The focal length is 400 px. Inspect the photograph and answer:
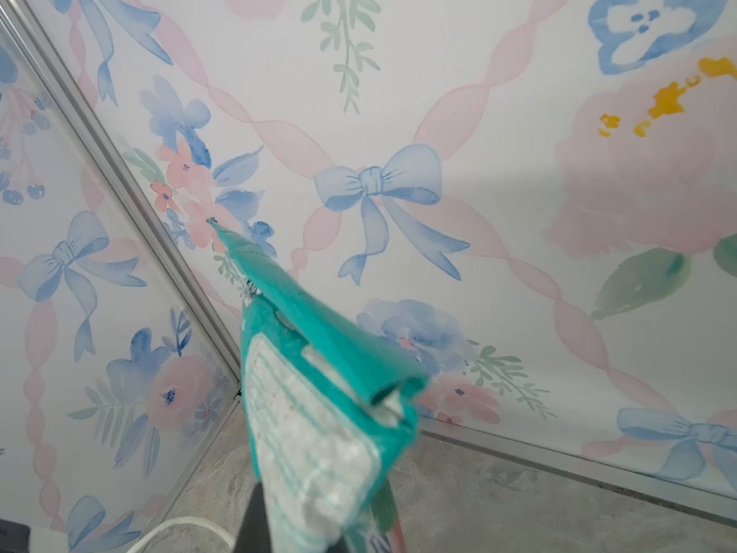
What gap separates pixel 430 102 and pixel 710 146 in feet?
0.629

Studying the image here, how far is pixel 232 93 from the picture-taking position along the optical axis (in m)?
0.420

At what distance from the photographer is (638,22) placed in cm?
28.8

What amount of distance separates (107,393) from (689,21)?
2.432ft

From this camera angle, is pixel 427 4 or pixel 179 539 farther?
pixel 179 539

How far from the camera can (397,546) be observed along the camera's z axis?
77mm

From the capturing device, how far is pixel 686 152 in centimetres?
32.3

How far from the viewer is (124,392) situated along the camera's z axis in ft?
1.941

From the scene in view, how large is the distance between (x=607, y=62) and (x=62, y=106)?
24.15 inches

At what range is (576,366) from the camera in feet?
1.576

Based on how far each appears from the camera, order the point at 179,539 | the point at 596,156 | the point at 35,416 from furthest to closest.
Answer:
1. the point at 179,539
2. the point at 35,416
3. the point at 596,156

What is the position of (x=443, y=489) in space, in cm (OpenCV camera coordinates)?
(9.4, 26.3, 55.0)

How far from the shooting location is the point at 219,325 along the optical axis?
73.7 centimetres

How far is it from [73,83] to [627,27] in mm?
611

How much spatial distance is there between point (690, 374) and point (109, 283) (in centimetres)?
72.5

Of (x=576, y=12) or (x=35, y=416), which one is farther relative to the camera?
(x=35, y=416)

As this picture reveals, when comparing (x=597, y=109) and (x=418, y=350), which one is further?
(x=418, y=350)

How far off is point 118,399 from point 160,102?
1.435 feet

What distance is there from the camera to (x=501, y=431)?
60.3 centimetres

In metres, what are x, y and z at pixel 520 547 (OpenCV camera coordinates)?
(0.167, 0.287, 0.486)

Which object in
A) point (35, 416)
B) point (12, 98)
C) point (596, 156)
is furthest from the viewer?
point (35, 416)

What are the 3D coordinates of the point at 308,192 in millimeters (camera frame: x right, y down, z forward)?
(-76, -93, 467)

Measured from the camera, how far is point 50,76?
1.517 ft
